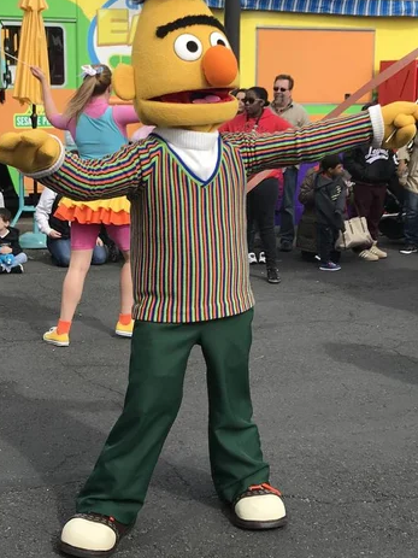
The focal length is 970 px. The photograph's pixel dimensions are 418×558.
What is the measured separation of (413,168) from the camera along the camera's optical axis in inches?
398

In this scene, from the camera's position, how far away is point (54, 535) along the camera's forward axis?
3612mm

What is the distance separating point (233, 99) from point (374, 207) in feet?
22.2

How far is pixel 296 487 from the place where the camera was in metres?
4.07

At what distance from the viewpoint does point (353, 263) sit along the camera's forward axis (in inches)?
382

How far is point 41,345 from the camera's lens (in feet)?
20.9

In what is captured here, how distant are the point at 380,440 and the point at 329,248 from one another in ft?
15.9

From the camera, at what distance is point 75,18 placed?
11536 millimetres

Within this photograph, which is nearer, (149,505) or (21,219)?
(149,505)

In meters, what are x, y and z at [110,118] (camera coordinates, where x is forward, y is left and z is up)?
(6.06, 0.62, 1.01)

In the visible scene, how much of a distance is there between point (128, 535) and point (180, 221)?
118cm

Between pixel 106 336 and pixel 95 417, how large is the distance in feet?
5.66

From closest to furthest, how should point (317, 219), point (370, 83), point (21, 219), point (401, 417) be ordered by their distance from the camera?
point (370, 83) < point (401, 417) < point (317, 219) < point (21, 219)

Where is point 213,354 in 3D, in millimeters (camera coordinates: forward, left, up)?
(3542, -18, -277)

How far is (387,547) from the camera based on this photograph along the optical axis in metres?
3.54

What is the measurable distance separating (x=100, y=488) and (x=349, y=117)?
166 centimetres

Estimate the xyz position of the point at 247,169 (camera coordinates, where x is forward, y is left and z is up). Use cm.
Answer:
(364, -15, 41)

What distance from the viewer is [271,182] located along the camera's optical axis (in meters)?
8.66

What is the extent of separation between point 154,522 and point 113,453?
0.42 metres

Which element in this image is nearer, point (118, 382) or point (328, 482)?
point (328, 482)

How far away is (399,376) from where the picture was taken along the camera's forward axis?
18.9 feet

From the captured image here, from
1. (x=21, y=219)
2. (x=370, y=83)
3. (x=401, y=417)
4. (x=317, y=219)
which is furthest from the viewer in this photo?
(x=21, y=219)
